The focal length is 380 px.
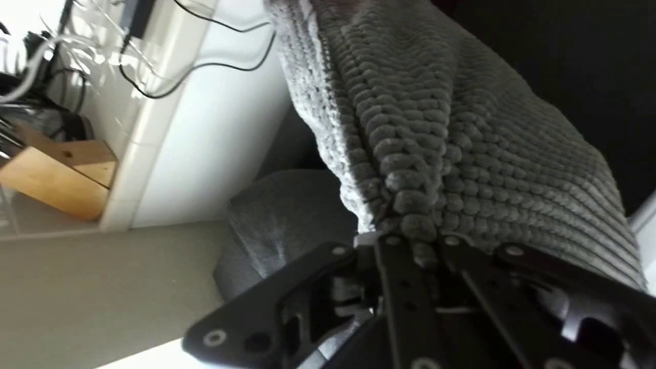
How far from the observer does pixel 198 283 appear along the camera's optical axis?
0.880 metres

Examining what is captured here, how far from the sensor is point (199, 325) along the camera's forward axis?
0.088 meters

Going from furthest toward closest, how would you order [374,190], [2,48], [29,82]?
[2,48], [29,82], [374,190]

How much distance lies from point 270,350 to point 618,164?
79.1cm

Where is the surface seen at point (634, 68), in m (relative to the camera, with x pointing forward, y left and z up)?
(0.662, -0.533, 0.207)

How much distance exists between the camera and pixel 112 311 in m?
0.715

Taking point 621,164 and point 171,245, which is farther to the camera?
point 171,245

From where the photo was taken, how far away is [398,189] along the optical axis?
0.474 feet

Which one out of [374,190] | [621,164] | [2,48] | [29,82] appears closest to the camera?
[374,190]

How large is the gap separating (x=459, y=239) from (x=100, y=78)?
991mm

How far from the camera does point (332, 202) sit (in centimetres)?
74.1

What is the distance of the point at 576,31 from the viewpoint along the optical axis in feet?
2.337

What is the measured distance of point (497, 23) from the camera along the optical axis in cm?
79.5

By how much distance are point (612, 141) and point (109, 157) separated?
100.1 cm

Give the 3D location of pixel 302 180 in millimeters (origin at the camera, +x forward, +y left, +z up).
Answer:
(790, 60, 12)

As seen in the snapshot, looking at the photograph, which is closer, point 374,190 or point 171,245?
point 374,190

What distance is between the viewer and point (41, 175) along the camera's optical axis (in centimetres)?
73.9

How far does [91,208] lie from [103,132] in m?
0.178

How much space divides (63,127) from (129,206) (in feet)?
0.800

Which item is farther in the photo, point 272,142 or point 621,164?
point 272,142

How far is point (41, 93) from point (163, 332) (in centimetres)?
69.4

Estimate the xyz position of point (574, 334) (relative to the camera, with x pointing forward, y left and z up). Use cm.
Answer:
(10.3, -6.7, -4.1)

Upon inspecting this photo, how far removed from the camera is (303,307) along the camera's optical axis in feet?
0.338
